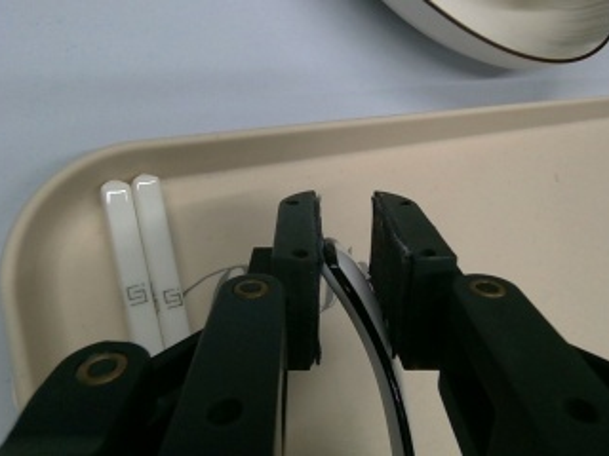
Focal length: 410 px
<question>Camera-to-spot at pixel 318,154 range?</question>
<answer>0.140 m</answer>
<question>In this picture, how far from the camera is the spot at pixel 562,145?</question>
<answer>0.197 m</answer>
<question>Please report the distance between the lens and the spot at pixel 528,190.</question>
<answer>0.179 m</answer>
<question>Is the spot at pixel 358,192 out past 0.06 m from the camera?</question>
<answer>Yes</answer>
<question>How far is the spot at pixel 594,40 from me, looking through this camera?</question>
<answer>0.184 m</answer>
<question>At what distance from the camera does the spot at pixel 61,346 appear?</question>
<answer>0.101 m</answer>
